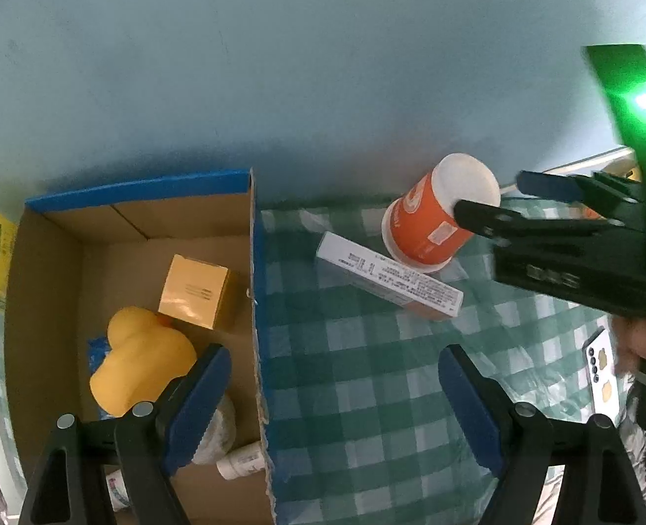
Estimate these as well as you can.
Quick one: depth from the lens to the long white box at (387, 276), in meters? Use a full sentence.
The long white box at (387, 276) lies at roughly 0.244 m from the camera.
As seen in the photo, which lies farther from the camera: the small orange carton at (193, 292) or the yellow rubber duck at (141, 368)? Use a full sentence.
In terms of distance to the camera, between the small orange carton at (193, 292) and the yellow rubber duck at (141, 368) the larger belongs to the small orange carton.
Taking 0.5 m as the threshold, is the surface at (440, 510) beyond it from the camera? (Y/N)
N
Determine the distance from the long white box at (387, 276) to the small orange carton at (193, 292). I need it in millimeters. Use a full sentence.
The direct distance between the long white box at (387, 276) and the small orange carton at (193, 292) works out to 155 mm.
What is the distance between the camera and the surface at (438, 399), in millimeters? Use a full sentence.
The camera sees the surface at (438, 399) at a depth of 261 mm.
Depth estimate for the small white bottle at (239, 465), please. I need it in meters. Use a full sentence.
The small white bottle at (239, 465) is at a depth of 0.204 m.
